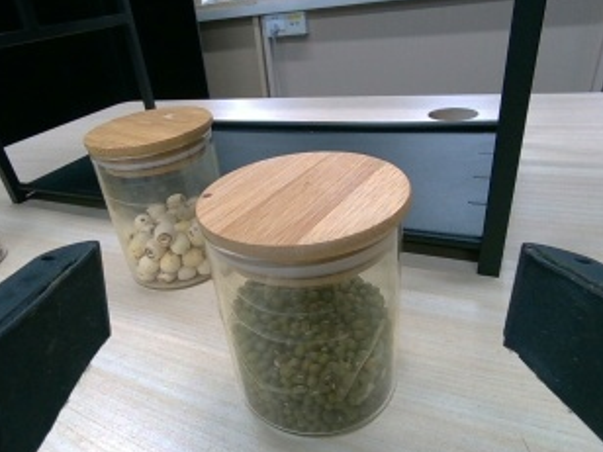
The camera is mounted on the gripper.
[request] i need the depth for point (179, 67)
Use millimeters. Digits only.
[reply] 1426
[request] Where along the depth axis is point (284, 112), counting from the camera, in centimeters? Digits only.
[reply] 56.7
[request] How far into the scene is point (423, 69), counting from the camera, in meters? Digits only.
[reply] 1.735
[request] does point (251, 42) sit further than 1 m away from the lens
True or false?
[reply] true
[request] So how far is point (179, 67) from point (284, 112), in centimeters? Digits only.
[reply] 102.4
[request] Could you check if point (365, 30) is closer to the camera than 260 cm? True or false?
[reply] true
